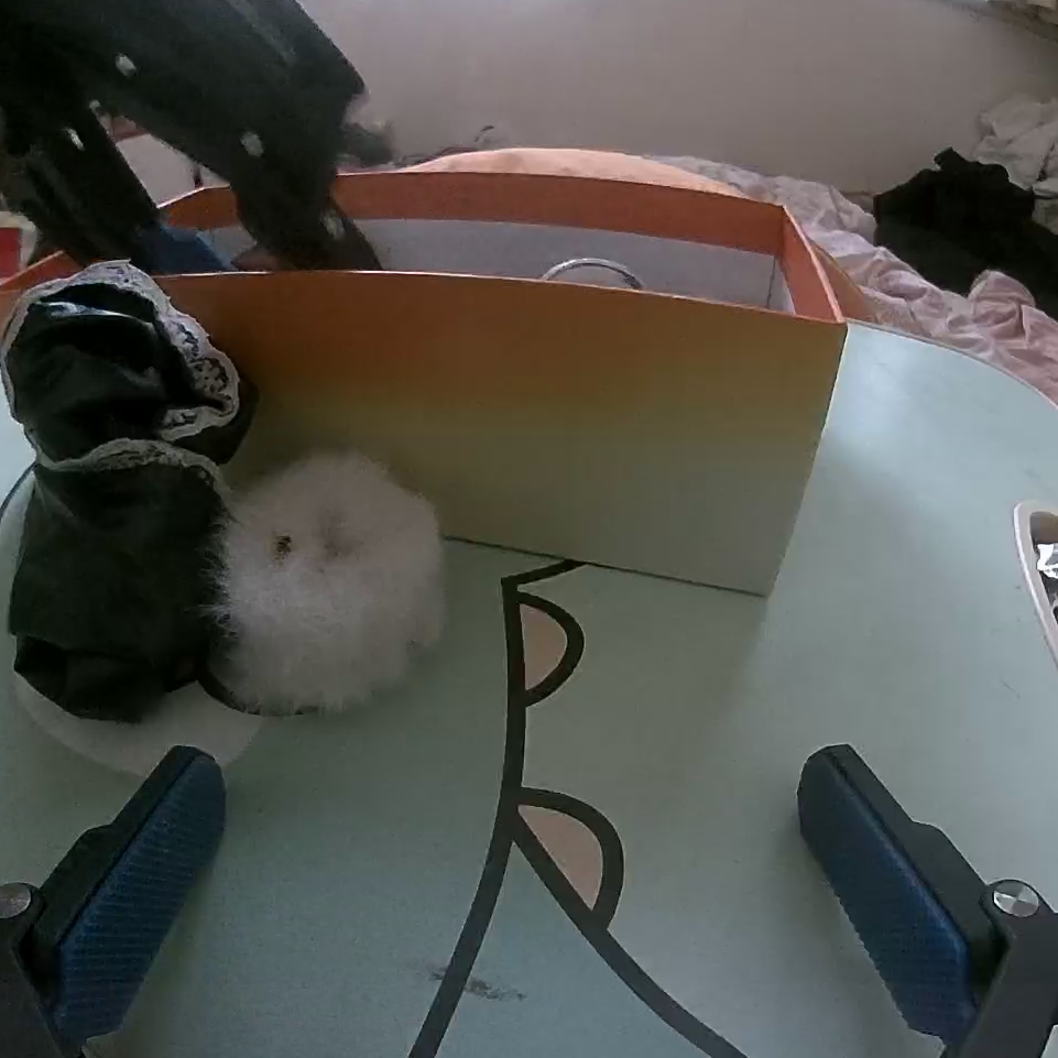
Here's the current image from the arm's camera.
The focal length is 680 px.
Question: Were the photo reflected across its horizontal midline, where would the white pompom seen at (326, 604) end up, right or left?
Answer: left

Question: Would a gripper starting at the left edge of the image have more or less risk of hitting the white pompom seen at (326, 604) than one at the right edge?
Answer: more

